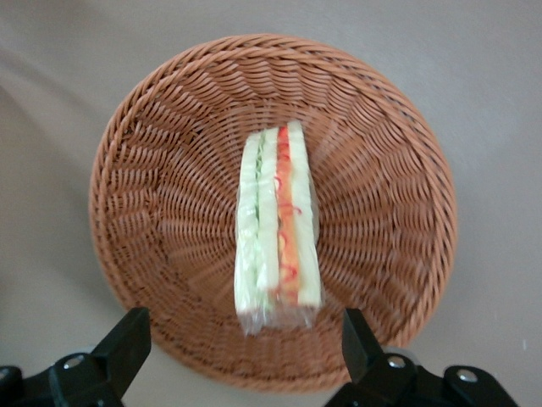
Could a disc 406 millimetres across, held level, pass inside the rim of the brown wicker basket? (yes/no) no
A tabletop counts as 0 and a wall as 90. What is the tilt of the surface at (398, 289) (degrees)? 62°
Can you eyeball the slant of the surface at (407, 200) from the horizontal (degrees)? 62°
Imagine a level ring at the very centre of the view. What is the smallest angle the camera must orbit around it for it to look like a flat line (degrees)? 72°
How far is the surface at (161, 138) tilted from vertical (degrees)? 32°
